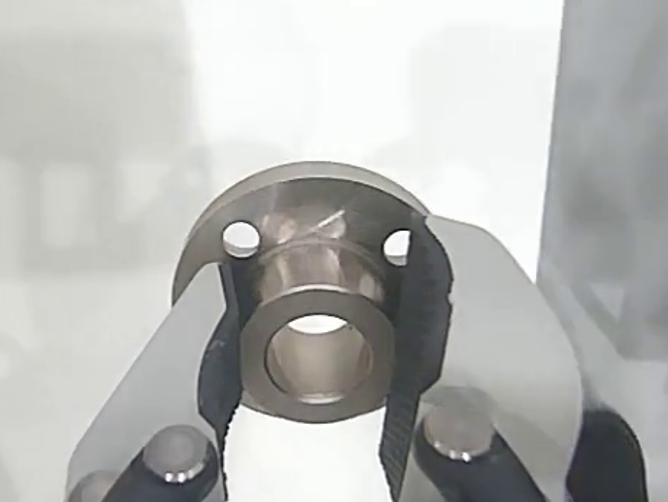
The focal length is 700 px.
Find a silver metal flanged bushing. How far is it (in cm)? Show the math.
Position in the image: (315, 241)
Endpoints: (266, 412), (315, 163)
Apparent size = √((315 − 266)² + (412 − 163)²) = 254 px
Actual size ≈ 5.1 cm
Distance from the camera = focal length × actual size / apparent size = 700 × 5.1 / 254 = 14.1 cm
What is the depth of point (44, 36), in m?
0.224
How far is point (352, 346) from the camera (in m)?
0.140
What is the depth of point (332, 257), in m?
0.133
